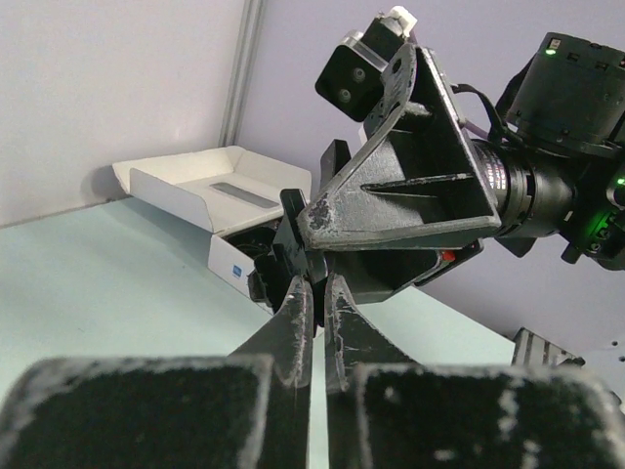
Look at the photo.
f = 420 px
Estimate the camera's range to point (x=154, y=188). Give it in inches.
Approximately 26.6 in.
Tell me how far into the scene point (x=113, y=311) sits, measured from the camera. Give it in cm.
Approximately 53.0 cm.
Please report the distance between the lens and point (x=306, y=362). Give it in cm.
Approximately 7.9 cm.
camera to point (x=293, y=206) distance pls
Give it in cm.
Approximately 15.8 cm.
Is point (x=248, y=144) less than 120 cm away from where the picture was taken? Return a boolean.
True
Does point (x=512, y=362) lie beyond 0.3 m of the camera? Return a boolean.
True
